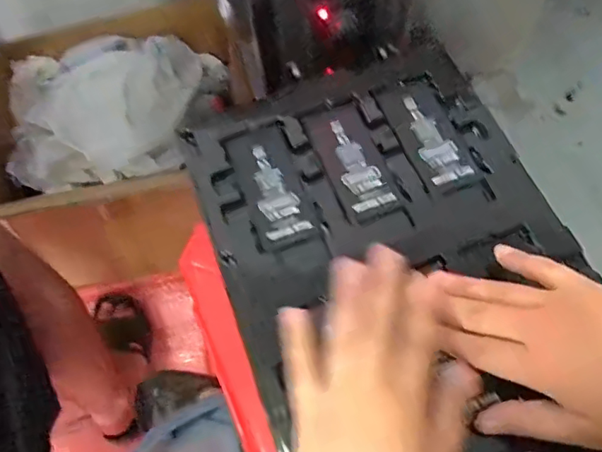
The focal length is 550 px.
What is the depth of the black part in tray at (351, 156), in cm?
40.9
